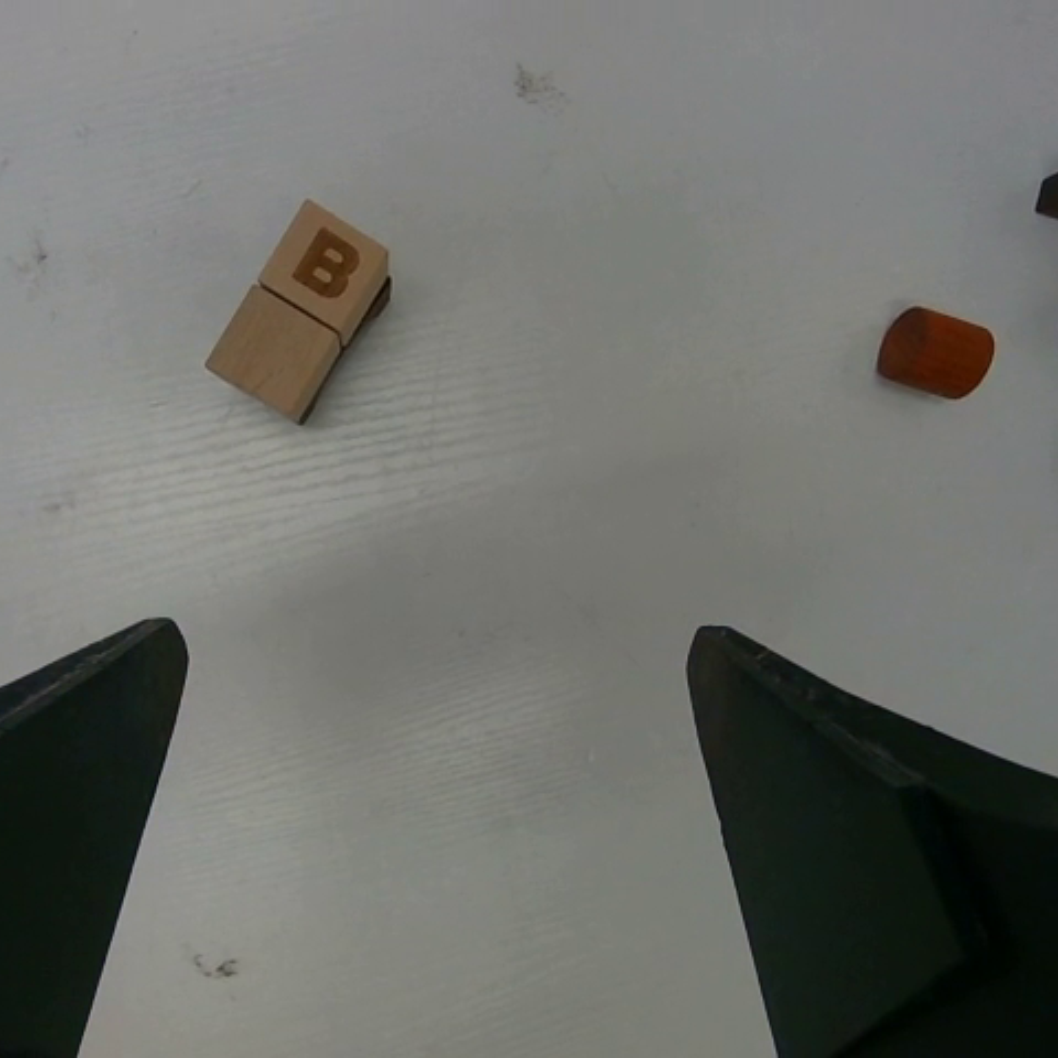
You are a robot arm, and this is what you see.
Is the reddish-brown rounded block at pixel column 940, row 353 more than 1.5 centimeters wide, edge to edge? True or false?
True

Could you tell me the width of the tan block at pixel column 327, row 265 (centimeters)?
The real width of the tan block at pixel column 327, row 265 is roughly 3.2 centimeters.

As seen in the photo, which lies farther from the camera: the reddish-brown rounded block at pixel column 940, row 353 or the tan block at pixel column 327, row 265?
From the camera's viewpoint, the farther of the reddish-brown rounded block at pixel column 940, row 353 and the tan block at pixel column 327, row 265 is the reddish-brown rounded block.

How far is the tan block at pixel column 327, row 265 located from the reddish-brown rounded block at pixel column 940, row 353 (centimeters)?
From the tan block at pixel column 327, row 265 to the reddish-brown rounded block at pixel column 940, row 353 it is 22.5 centimeters.

